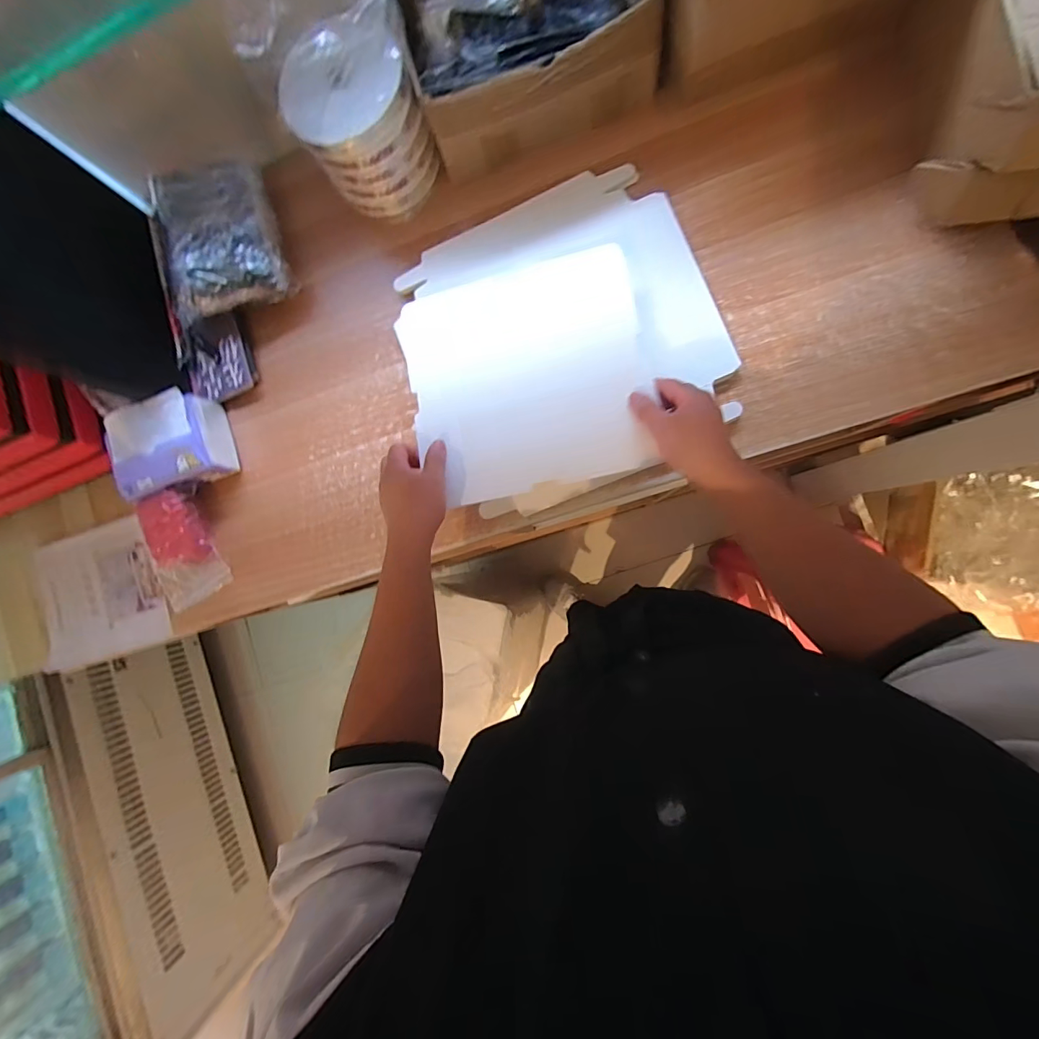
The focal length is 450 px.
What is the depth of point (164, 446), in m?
0.562
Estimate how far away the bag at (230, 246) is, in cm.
59.8
